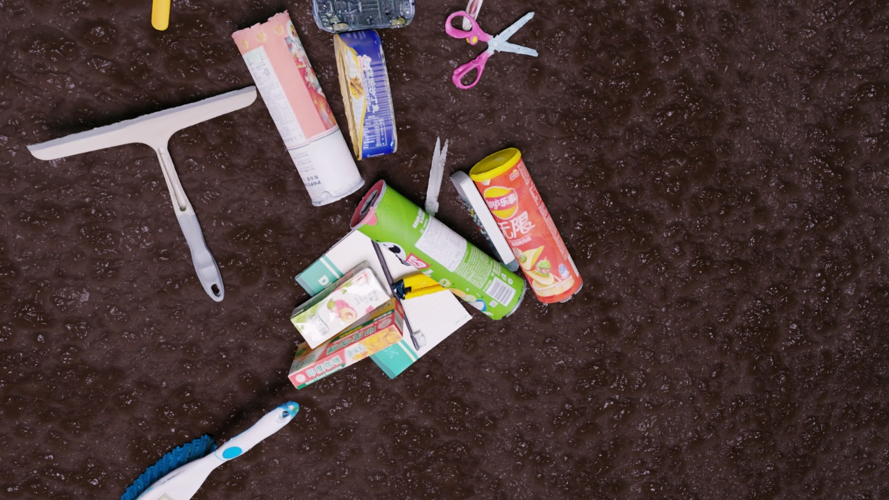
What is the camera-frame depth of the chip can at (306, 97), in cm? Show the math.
Opposite edges: (257, 23), (340, 199)
Actual span across the line of sight ≈ 23.0 cm
Apparent span = sqrt((340 - 257)^2 + (199 - 23)^2) = 195 px
Focal length ≈ 640 px
Depth = focal length * actual span / apparent span = 640 * 23.0 / 195 = 75.5 cm
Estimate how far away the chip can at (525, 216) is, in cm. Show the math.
Opposite edges: (490, 154), (563, 302)
Actual span across the line of sight ≈ 22.2 cm
Apparent span = sqrt((563 - 490)^2 + (302 - 154)^2) = 165 px
Depth = focal length * actual span / apparent span = 640 * 22.2 / 165 = 86.1 cm
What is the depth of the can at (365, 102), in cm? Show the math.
Opposite edges: (355, 31), (377, 156)
Actual span across the line of sight ≈ 15.1 cm
Apparent span = sqrt((377 - 355)^2 + (156 - 31)^2) = 127 px
Depth = focal length * actual span / apparent span = 640 * 15.1 / 127 = 76.1 cm
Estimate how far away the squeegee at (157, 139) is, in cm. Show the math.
Opposite edges: (27, 147), (223, 298)
Actual span across the line of sight ≈ 30.0 cm
Apparent span = sqrt((223 - 27)^2 + (298 - 147)^2) = 247 px
Depth = focal length * actual span / apparent span = 640 * 30.0 / 247 = 77.7 cm
